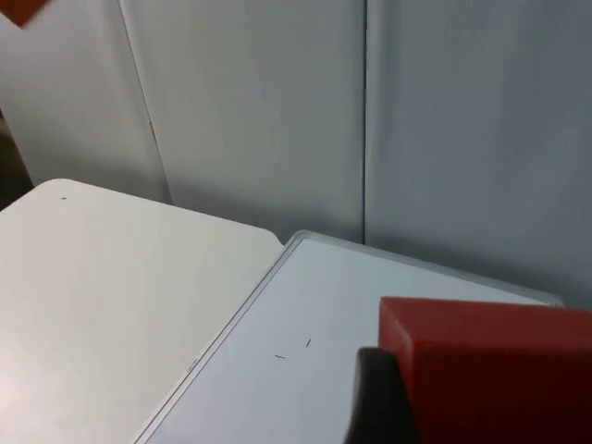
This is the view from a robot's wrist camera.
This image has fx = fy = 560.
Between the spot at pixel column 68, row 289 and the red cube seen at column 490, row 371, the lens is nearest to the red cube seen at column 490, row 371.
The estimated distance from the red cube seen at column 490, row 371 to the spot at pixel column 16, row 226 is 103.3 cm.
The spot at pixel column 475, row 273 has a depth from the camera of 82.6 cm.
The camera sees the spot at pixel column 524, row 404 at a depth of 9.7 cm.
Of the spot at pixel column 487, row 174 and the spot at pixel column 270, row 270, the one nearer the lens is the spot at pixel column 487, row 174.
The distance of the spot at pixel column 487, row 174 from the spot at pixel column 475, row 273 is about 17.2 cm.
The actual distance between the spot at pixel column 524, row 404 and the spot at pixel column 68, row 289 is close to 84.1 cm.
Going straight from the spot at pixel column 235, row 374 to the spot at pixel column 270, row 270 covers 18.9 cm.
